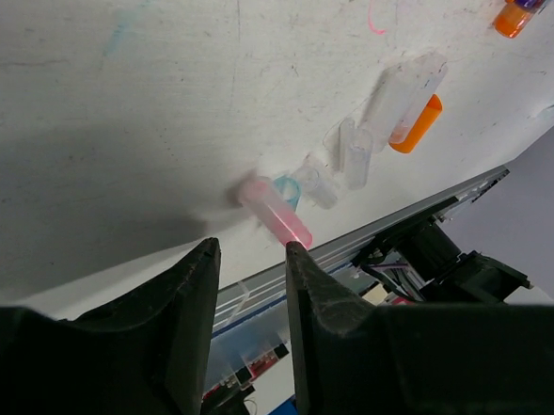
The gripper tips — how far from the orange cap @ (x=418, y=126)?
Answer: roughly 0.097m
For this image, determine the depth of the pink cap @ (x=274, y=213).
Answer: roughly 0.138m
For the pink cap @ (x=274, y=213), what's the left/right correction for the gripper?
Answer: right by 0.009m
